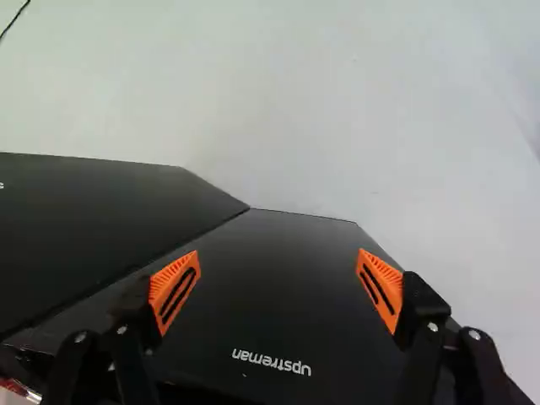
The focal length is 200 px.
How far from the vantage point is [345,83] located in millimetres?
807

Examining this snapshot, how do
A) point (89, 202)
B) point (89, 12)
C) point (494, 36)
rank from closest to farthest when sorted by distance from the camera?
1. point (89, 202)
2. point (494, 36)
3. point (89, 12)

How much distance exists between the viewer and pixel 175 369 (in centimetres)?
15.8

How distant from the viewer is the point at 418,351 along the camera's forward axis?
93 mm

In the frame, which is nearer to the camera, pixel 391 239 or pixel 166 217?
pixel 166 217

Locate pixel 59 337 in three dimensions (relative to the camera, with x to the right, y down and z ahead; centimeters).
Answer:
(-20.2, 11.8, 17.9)

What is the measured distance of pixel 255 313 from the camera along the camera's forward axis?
232 mm

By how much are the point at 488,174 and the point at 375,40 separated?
2.250 feet

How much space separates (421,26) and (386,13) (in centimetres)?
13.9

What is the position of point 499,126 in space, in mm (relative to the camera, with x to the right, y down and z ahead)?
(855, -323, 748)

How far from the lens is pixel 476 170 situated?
30.83 inches

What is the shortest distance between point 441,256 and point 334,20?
3.457 feet

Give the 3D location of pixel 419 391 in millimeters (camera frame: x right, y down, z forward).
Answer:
(57, 72, 78)

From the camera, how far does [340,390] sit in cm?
15.6

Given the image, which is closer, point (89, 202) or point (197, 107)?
point (89, 202)

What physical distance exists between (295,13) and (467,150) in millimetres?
872

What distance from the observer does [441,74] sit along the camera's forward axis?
75.3 centimetres

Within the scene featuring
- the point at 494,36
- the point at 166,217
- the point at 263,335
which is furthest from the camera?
the point at 494,36

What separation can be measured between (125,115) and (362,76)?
109.7 cm

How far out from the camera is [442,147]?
790 mm

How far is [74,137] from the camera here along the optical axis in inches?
40.98

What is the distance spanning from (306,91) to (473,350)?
3.046ft

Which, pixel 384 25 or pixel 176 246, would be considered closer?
pixel 176 246
